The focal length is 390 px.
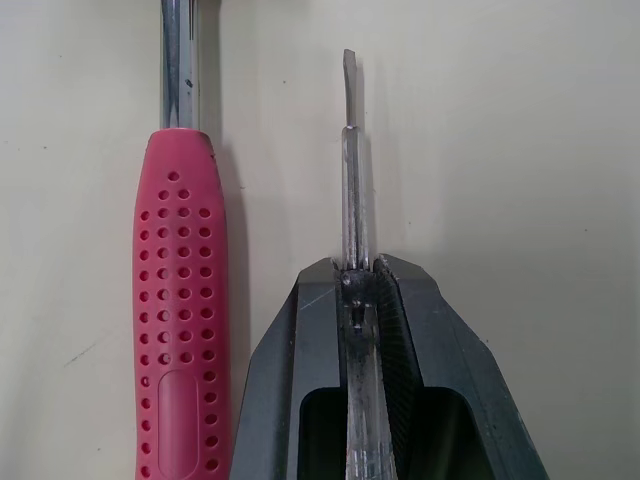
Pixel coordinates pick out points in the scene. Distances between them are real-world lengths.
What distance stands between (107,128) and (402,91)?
79mm

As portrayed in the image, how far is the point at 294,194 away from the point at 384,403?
2.19 inches

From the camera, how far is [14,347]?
0.10 metres

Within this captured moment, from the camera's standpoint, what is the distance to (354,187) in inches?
4.02

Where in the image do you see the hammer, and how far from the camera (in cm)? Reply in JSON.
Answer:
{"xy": [179, 300], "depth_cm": 8.9}

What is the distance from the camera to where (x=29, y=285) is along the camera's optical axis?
99mm

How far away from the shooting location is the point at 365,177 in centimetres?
10.2

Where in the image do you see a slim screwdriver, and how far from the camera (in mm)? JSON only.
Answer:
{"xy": [349, 179], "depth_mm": 102}

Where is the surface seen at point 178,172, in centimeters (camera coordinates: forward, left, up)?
(9.2, 3.4, 1.6)

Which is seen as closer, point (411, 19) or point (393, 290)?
point (393, 290)

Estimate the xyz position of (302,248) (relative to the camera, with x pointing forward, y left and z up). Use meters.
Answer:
(0.101, 0.005, -0.002)

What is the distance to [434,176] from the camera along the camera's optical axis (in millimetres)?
102

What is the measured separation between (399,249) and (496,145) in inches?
1.48

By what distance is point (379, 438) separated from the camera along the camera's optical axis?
0.294ft

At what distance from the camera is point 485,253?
3.92 inches

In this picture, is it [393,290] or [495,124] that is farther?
[495,124]

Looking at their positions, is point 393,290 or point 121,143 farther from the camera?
point 121,143

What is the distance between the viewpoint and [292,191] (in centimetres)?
10.2

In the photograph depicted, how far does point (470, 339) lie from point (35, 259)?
105mm
